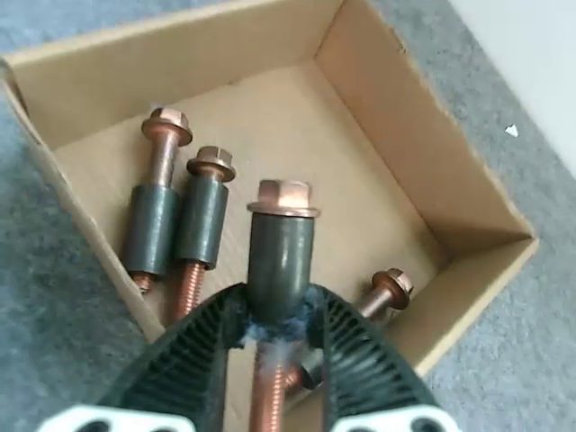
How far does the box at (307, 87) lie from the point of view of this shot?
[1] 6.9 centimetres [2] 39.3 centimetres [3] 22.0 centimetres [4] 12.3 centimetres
[3]
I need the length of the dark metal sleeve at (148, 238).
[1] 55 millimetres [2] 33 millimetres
[2]
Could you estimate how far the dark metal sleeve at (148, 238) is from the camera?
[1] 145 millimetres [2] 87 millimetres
[1]
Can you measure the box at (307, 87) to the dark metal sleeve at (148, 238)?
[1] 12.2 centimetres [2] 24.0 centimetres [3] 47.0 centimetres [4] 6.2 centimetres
[1]
